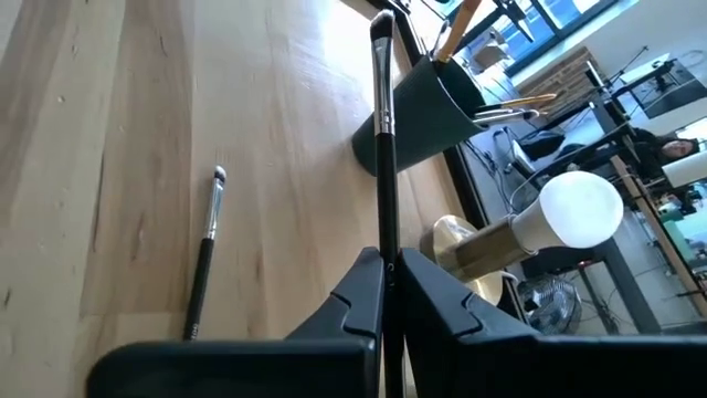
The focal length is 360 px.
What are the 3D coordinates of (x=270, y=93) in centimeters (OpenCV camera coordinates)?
(-7.5, -8.7, 29.4)

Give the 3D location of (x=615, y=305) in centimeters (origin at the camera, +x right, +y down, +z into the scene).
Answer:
(172.3, 72.2, 239.6)

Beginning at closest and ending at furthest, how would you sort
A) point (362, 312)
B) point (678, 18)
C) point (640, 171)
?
point (362, 312), point (640, 171), point (678, 18)

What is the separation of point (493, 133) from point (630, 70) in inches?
89.90

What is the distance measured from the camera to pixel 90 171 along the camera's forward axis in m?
0.17

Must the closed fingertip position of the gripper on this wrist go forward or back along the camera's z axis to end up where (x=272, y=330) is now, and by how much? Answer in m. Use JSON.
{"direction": "forward", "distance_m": 0.094}

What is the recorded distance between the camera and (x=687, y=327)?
2153 millimetres

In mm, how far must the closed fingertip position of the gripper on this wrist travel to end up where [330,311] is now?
47

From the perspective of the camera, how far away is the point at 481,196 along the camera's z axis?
44.2 centimetres

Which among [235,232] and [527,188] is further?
[527,188]

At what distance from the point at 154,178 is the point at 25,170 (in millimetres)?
52

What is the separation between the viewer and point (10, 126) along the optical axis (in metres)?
0.16

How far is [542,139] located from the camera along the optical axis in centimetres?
340.0

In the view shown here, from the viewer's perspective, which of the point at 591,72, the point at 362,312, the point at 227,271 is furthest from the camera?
the point at 591,72

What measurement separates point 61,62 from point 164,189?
0.09 metres

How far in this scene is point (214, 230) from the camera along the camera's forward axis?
0.20m

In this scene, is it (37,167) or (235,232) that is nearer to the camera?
(37,167)

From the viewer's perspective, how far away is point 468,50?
155.66 inches

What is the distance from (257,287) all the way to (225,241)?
3.3 cm

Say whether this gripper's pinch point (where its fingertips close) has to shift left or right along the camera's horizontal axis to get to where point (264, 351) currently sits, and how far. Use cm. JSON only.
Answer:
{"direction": "left", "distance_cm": 2.0}

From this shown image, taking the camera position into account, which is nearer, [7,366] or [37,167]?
[7,366]

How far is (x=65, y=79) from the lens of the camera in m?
0.19

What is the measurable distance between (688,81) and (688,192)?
799mm

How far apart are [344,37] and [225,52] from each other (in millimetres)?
194

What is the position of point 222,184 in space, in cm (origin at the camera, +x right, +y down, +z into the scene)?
(-8.6, -0.9, 22.1)

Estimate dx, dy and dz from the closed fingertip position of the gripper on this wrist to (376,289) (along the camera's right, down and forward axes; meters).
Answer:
(-0.007, 0.001, -0.034)

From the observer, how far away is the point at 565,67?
15.239ft
